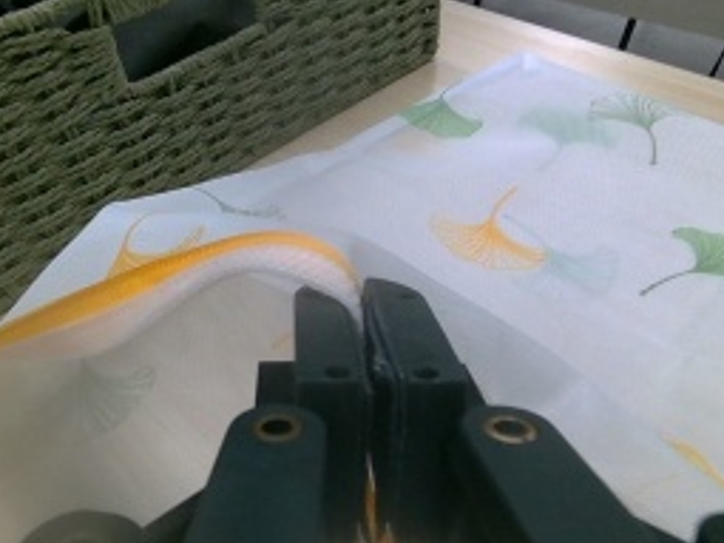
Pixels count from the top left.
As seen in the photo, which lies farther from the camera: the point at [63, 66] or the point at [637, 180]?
The point at [637, 180]
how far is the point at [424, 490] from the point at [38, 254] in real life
255 mm
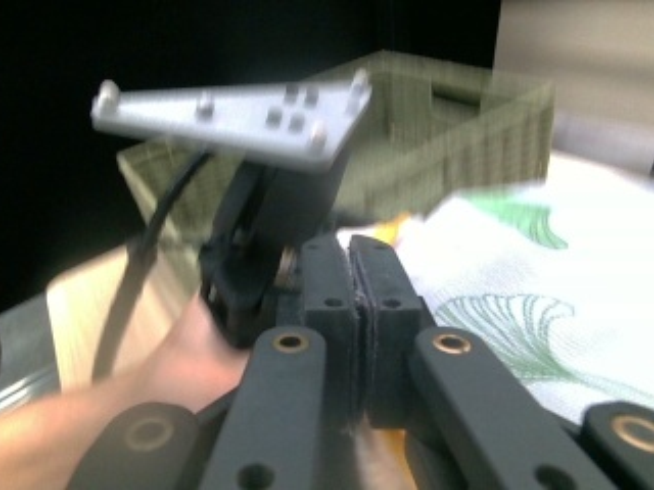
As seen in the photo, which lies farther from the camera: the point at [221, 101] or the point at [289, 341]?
The point at [221, 101]
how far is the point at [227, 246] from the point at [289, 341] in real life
90 mm
